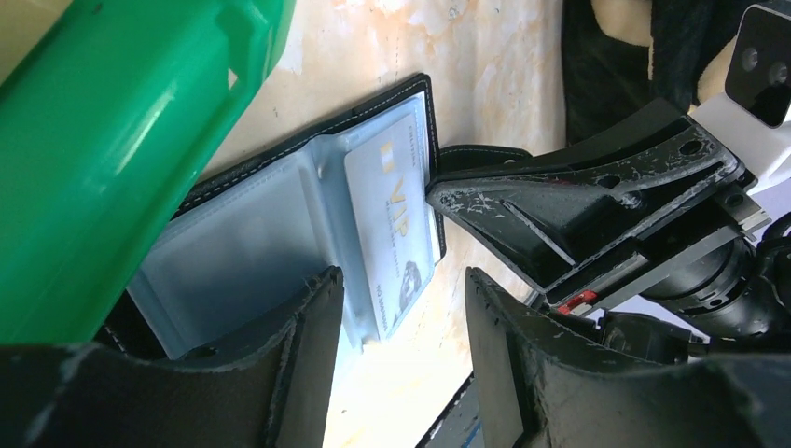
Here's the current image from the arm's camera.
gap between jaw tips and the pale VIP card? Around 4 cm
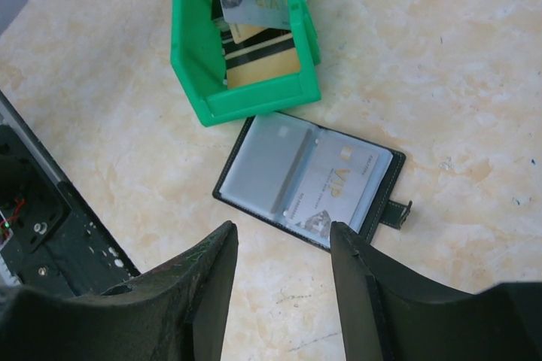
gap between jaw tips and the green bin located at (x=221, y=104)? Around 19 cm
